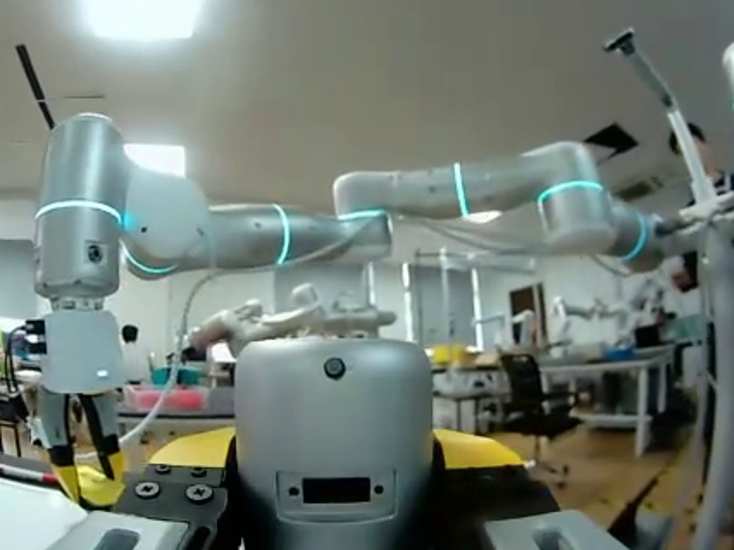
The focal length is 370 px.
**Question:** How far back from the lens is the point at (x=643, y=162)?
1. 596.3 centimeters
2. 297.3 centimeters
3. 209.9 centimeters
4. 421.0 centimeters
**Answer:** 2

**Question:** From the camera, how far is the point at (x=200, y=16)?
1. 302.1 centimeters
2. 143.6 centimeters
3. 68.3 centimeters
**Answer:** 2

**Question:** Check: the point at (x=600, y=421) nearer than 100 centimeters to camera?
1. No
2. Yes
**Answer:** 1

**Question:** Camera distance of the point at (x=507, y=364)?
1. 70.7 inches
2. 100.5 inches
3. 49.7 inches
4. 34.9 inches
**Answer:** 2

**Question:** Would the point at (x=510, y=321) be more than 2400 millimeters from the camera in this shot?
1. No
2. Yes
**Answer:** 2

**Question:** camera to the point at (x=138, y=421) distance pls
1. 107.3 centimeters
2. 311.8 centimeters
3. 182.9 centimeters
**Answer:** 1

